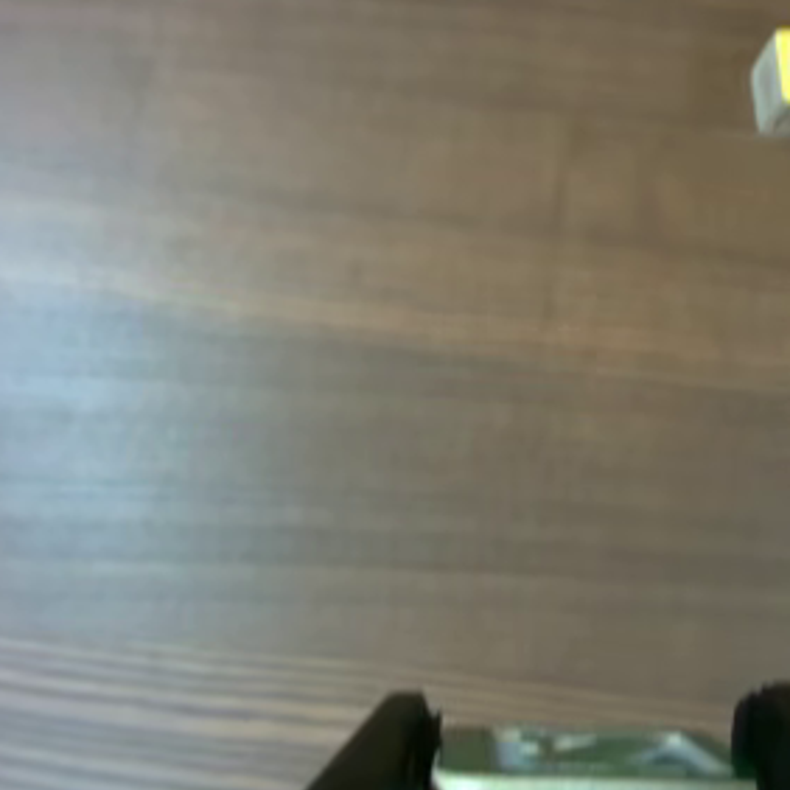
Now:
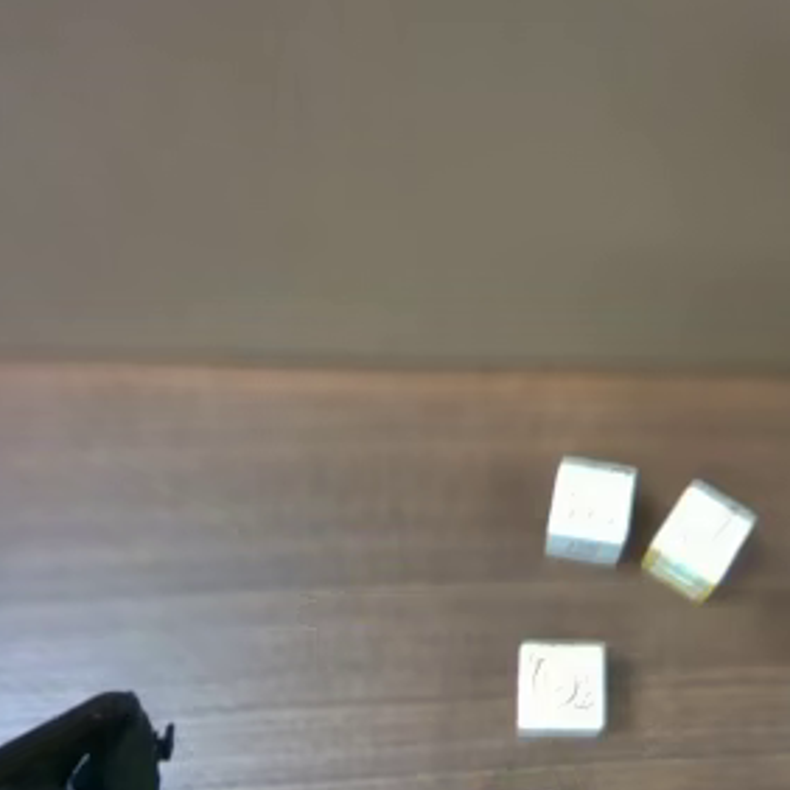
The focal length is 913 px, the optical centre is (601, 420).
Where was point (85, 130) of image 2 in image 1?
out of view
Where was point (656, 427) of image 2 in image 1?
out of view
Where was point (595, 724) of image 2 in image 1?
out of view
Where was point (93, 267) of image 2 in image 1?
out of view
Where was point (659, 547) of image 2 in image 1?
out of view
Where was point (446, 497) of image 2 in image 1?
out of view
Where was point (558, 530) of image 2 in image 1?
out of view
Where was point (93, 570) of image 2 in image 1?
out of view
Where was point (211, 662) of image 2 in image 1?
out of view
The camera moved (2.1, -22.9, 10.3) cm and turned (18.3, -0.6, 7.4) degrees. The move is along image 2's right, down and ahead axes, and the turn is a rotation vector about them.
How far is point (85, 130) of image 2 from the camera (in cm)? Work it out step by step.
In image 1: out of view, so can't triangulate
Depth by eye ≈ 27.4 cm
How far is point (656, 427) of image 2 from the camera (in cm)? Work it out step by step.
In image 1: out of view, so can't triangulate
Depth by eye ≈ 40.1 cm
